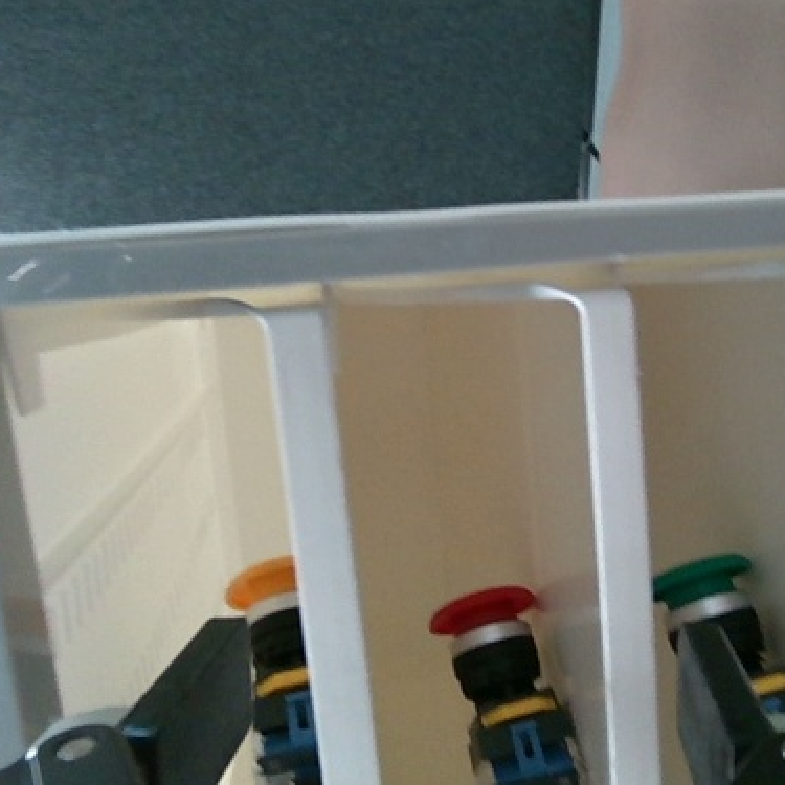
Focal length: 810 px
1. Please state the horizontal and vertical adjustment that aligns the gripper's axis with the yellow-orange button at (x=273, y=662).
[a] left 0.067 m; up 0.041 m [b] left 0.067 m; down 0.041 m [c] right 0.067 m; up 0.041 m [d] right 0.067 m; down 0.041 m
b
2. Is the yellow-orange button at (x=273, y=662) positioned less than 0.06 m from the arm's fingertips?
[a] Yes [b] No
b
